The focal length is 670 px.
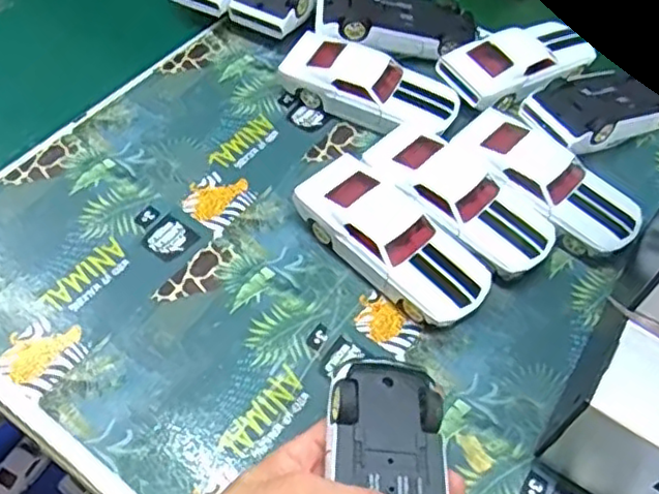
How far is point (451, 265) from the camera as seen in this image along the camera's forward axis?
403 millimetres

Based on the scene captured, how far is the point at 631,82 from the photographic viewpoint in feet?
1.65

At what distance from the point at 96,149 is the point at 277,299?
17.4 cm

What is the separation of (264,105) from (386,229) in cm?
16.0

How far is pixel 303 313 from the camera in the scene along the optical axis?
40.1 cm

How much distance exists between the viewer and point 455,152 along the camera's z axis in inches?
17.25

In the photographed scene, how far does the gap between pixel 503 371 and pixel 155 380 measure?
0.647 ft

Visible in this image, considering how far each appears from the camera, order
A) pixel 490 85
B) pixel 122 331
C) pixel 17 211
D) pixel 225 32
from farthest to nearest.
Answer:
pixel 225 32 → pixel 490 85 → pixel 17 211 → pixel 122 331

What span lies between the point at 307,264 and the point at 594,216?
0.19 m

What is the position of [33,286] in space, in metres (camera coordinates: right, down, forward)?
(-0.176, 0.024, 0.401)

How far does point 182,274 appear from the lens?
413 millimetres

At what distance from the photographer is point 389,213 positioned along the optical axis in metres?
0.41

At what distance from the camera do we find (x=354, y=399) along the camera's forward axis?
0.31 m

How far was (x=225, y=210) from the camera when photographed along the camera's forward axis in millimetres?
441

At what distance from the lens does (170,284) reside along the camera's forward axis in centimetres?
40.7

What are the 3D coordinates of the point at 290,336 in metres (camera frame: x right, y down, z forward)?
(-0.023, 0.052, 0.392)

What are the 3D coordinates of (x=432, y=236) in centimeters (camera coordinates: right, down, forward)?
(6.3, -0.7, 40.9)

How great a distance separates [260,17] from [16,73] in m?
0.19

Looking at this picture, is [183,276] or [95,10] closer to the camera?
[183,276]

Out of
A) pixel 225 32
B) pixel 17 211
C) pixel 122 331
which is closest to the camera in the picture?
pixel 122 331

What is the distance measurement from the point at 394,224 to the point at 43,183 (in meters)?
0.24

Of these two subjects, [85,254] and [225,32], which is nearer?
[85,254]

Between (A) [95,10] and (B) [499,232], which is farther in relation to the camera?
(A) [95,10]
